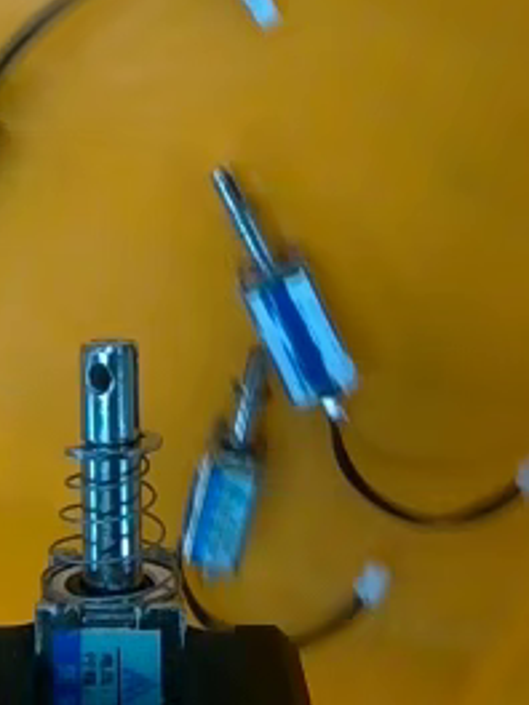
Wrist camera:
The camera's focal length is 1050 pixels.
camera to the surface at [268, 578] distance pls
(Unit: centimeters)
27.4 centimeters
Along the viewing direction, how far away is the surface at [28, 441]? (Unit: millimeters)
256 millimeters
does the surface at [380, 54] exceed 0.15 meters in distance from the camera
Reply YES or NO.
YES
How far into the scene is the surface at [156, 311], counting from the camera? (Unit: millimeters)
242 millimeters
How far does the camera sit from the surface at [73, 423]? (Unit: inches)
10.0 inches
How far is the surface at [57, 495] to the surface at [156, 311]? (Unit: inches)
2.2 inches
